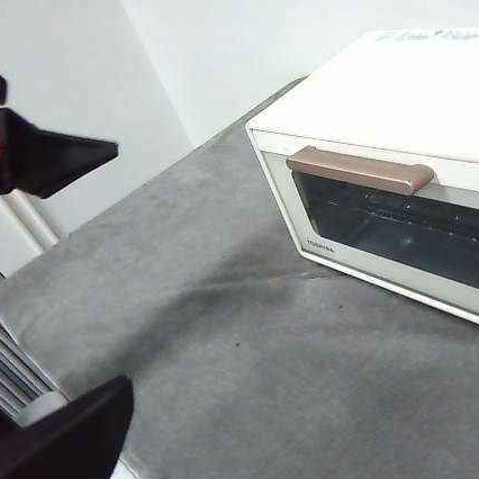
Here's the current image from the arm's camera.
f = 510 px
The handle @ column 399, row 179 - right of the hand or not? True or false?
True.
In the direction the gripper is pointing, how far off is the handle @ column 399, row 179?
268 mm or so.
